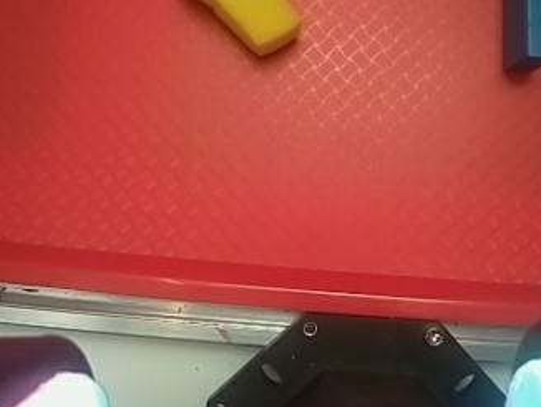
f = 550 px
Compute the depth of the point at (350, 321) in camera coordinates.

10.7in

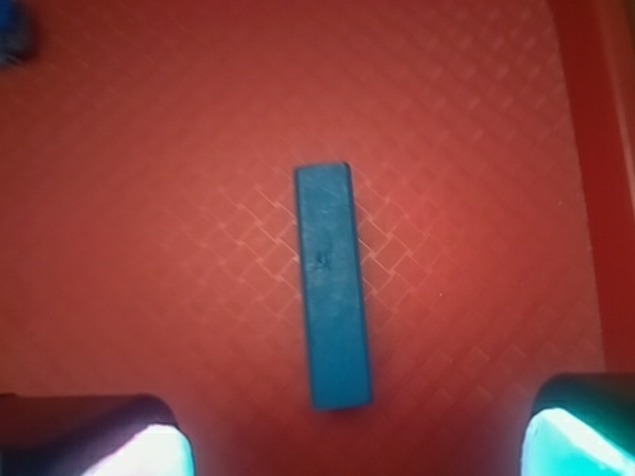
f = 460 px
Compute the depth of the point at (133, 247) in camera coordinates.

5.7in

